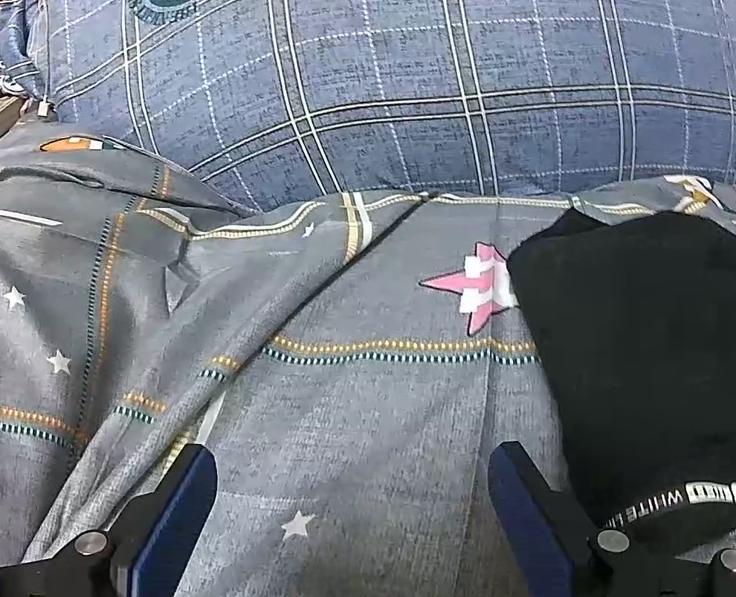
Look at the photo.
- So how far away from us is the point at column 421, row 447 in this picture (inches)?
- approximately 8.2in
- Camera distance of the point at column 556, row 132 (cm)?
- approximately 39.4cm
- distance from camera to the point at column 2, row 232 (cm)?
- approximately 25.8cm
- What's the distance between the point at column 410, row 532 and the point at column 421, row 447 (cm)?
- approximately 4.3cm
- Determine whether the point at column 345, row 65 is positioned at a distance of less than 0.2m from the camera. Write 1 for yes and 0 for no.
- 0
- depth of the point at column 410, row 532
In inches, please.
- approximately 7.0in
